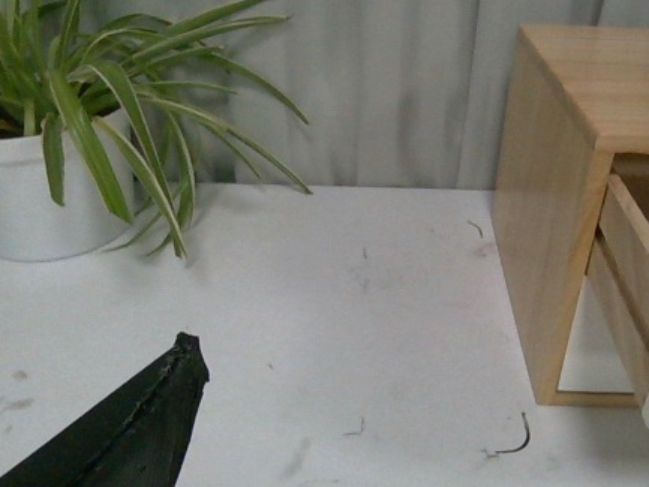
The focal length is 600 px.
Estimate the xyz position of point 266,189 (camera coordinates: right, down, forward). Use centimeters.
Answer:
(-6.7, -6.4, 71.4)

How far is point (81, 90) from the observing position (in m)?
0.544

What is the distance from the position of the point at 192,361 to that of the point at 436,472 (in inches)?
12.82

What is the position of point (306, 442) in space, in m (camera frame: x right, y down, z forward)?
(-0.011, 0.133, 0.409)

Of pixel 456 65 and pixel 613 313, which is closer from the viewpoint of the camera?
pixel 613 313

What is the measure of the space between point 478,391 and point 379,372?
7.6 cm

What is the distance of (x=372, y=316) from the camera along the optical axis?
0.517 m

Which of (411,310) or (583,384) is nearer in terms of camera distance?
(583,384)

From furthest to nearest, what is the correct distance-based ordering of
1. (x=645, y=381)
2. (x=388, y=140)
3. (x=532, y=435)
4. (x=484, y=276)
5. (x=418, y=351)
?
(x=388, y=140)
(x=484, y=276)
(x=418, y=351)
(x=532, y=435)
(x=645, y=381)

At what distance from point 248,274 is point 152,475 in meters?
0.483

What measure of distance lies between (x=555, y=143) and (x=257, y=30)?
0.352 meters

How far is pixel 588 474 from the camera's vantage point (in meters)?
0.375

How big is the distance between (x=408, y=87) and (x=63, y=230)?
36.6 centimetres

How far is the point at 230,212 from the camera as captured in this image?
0.668 meters

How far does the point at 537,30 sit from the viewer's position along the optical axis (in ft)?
1.666

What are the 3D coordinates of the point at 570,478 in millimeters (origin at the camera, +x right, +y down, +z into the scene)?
(158, 151, 374)

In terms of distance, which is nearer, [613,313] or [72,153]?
[613,313]

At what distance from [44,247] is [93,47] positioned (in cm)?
19.6

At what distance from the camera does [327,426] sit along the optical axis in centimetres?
42.0

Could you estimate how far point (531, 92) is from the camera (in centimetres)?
46.1

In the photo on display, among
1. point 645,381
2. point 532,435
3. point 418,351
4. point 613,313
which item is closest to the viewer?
point 645,381

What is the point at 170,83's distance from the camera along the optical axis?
0.601 metres

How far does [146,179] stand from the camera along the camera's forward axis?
0.502 metres
